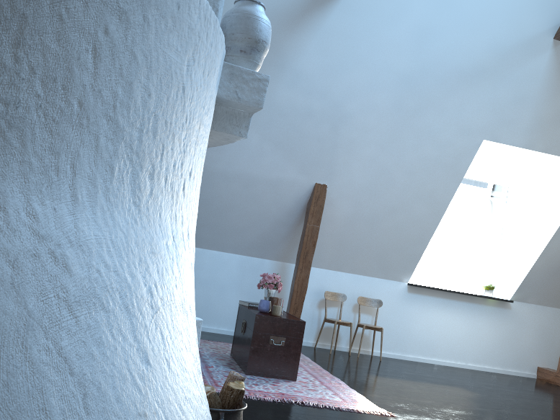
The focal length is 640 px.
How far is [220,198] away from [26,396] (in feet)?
20.2

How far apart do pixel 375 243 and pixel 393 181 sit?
2.93 ft

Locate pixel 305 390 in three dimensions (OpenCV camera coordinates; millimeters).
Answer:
(192, 1377, 4864)

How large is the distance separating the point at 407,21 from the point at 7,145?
5.39 metres

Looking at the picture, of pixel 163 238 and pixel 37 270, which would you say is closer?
pixel 37 270

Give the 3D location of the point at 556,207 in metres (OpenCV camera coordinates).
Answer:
(3.35, -0.03, 7.73)

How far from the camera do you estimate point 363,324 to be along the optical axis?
7.57 m

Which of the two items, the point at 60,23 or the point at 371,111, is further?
the point at 371,111

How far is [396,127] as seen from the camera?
6.68m

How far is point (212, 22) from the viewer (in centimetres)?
180

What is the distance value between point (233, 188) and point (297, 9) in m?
2.10

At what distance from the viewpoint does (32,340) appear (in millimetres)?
1035

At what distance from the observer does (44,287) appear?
1.11 metres

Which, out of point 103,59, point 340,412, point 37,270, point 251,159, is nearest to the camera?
point 37,270

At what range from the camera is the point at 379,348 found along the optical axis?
26.0 ft

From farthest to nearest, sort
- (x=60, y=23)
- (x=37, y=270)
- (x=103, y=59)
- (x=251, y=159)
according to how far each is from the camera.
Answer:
(x=251, y=159) → (x=103, y=59) → (x=60, y=23) → (x=37, y=270)

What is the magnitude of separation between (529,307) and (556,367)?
2.86 feet

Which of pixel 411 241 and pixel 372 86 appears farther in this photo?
pixel 411 241

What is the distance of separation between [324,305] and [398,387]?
2.14 m

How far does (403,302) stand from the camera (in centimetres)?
803

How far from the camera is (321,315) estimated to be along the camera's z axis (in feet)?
25.6

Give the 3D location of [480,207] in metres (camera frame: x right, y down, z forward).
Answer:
(4.44, -0.05, 14.14)

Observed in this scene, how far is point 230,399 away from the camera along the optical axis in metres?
2.64
